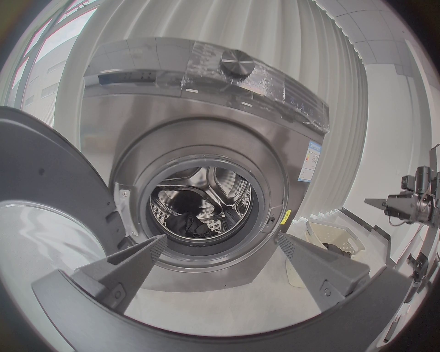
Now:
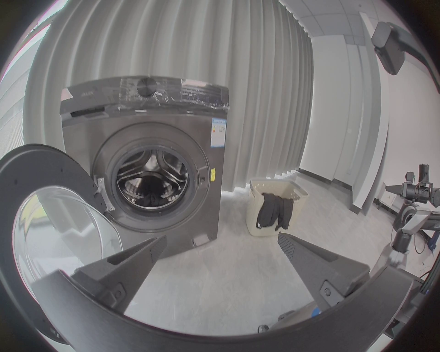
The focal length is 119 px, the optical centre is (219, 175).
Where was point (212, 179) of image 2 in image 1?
[282, 223]
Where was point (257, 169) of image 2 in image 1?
[305, 203]
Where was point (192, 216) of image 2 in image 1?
[239, 261]
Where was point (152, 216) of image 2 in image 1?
[187, 252]
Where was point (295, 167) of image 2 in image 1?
[339, 205]
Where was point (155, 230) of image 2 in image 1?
[186, 268]
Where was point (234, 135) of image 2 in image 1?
hidden
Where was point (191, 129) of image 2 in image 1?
[283, 149]
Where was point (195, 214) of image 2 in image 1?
[243, 259]
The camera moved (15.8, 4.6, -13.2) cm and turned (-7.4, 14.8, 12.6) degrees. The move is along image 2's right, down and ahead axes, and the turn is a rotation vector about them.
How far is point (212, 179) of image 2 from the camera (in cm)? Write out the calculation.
Match in image 1: (282, 223)
Lens distortion: too large to triangulate
Estimated depth ≈ 52.0 cm
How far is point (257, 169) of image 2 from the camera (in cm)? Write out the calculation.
Match in image 1: (305, 203)
Lens distortion: too large to triangulate
Estimated depth ≈ 139.8 cm
